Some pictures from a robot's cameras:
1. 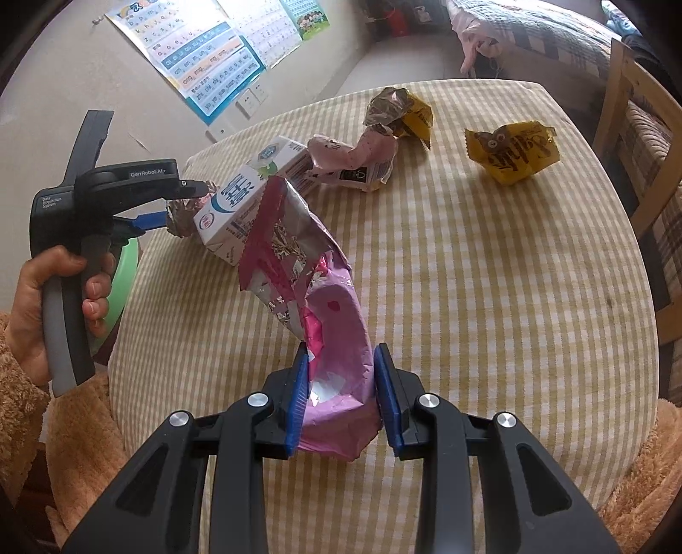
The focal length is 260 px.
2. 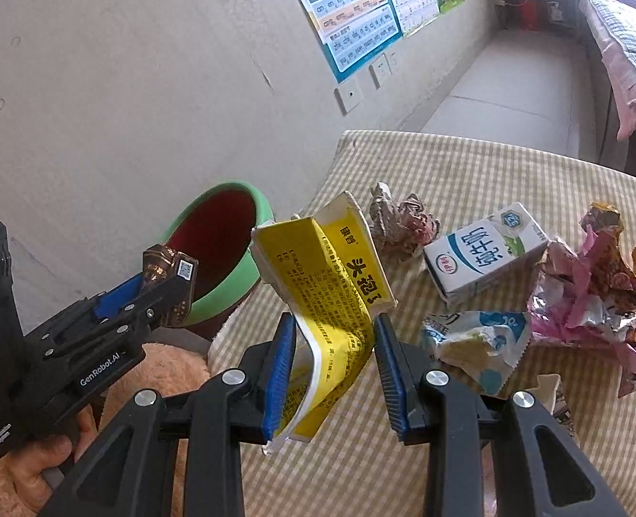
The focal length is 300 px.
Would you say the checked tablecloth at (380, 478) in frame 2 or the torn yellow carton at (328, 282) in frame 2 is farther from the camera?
checked tablecloth
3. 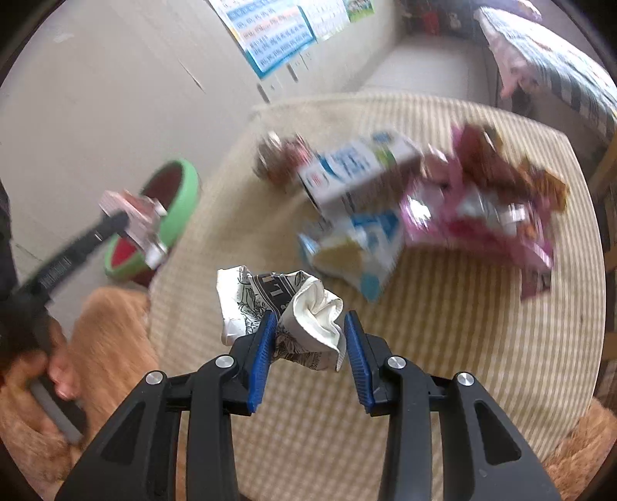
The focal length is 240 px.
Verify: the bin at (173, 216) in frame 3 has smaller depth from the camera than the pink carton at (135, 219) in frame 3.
No
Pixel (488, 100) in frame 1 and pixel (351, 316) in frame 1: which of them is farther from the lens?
pixel (488, 100) in frame 1
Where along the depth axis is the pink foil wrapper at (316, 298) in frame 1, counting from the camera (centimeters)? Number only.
11.3
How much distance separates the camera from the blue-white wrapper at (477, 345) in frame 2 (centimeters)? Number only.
18.9
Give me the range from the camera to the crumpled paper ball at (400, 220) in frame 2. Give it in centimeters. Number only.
26.4
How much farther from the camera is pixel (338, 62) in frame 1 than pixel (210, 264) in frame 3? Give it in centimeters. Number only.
88.0
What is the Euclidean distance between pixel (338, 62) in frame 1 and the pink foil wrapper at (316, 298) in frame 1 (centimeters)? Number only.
170.1
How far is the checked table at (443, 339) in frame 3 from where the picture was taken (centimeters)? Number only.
15.3
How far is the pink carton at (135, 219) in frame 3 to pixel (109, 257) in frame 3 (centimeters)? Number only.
28.5
